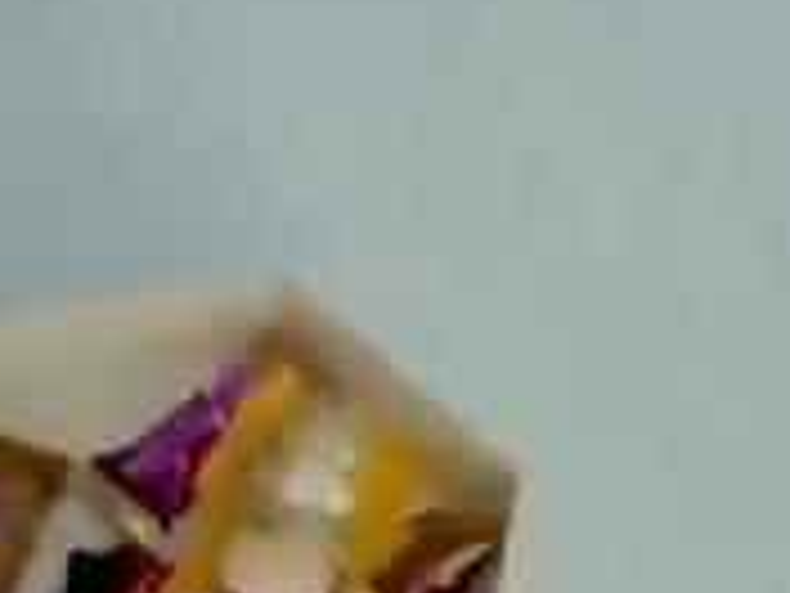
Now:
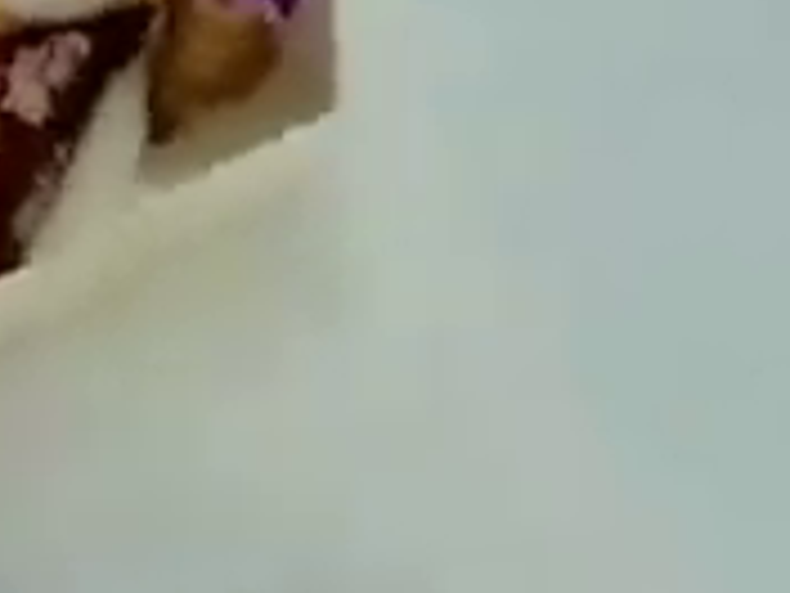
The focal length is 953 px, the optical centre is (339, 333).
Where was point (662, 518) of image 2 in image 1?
out of view
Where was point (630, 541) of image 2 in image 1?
out of view
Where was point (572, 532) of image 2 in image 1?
out of view
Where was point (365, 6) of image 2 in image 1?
out of view
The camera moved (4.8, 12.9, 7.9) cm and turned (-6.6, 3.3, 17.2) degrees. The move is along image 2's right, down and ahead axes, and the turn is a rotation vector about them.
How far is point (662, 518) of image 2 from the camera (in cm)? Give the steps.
Same point in image 1: out of view, so can't triangulate
Depth by eye ≈ 15.9 cm
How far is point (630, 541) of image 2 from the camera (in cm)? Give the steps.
Same point in image 1: out of view, so can't triangulate
Depth by eye ≈ 15.7 cm
